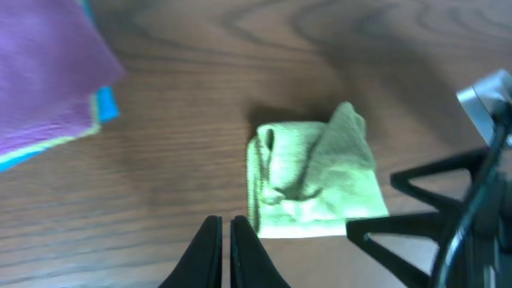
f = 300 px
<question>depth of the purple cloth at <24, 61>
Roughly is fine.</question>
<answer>16 centimetres.</answer>
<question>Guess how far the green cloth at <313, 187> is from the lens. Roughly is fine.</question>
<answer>27 centimetres.</answer>
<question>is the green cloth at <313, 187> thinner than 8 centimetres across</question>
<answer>No.</answer>
